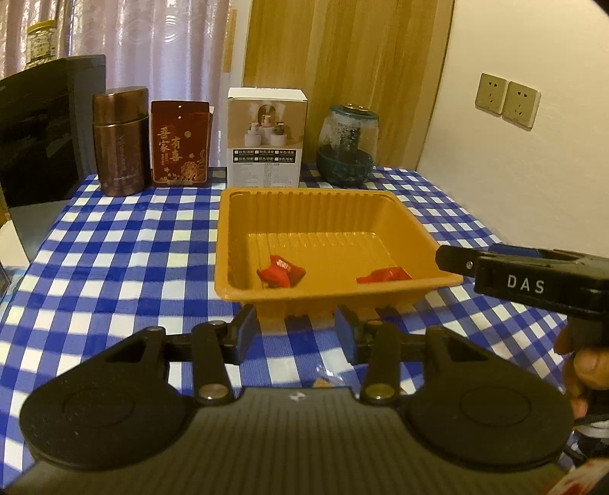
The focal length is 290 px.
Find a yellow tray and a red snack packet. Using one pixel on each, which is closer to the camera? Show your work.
Yellow tray: at (341, 234), depth: about 45.1 cm
Red snack packet: at (282, 273), depth: about 31.9 cm
Compare the depths: 31.9 < 45.1
Answer: red snack packet
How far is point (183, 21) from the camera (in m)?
0.940
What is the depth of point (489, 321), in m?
0.321
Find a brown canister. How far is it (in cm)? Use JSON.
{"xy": [119, 110], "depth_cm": 38.0}
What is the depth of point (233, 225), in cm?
36.5
